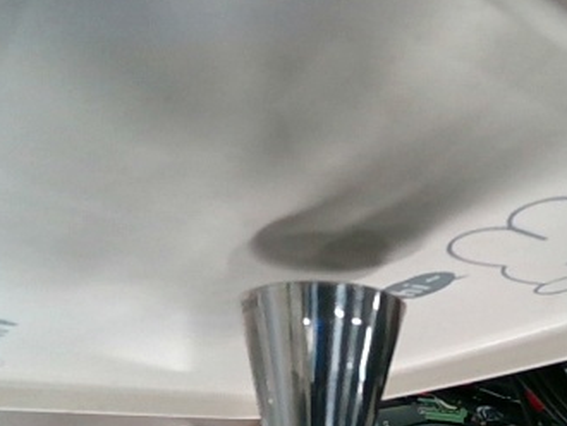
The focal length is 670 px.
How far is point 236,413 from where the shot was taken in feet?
1.194

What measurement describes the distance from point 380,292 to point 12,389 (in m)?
0.235

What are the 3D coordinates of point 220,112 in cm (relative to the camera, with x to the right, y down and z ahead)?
(-1.0, -1.6, 10.9)

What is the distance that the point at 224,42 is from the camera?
93 mm

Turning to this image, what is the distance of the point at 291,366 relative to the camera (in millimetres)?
134

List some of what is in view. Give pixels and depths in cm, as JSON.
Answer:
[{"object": "shiny metal cone", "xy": [322, 383], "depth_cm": 13.2}]

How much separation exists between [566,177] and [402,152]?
0.117 feet

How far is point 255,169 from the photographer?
4.96 inches

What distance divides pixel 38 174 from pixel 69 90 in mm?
29

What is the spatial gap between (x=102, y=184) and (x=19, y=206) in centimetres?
2.1

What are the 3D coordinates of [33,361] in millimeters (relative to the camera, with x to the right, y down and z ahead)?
(-100, 60, 274)

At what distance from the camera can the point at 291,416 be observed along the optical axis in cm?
13.4

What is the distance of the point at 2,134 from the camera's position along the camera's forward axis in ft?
0.376

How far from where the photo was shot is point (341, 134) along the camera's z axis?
0.115m

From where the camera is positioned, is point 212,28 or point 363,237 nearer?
point 212,28

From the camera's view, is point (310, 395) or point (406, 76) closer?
point (406, 76)

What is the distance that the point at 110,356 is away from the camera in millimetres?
268

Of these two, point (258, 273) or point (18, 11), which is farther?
point (258, 273)
